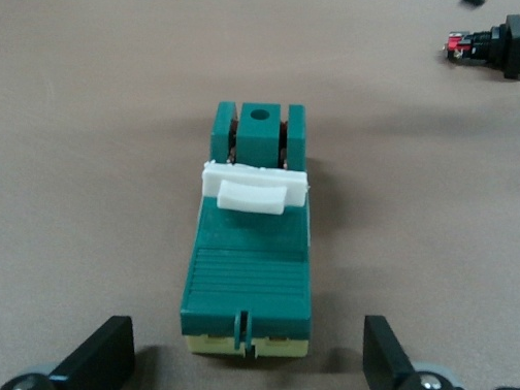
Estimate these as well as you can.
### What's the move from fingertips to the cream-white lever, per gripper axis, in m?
right: 0.003, then up: 0.064, then back: 0.018

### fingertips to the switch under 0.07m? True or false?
True

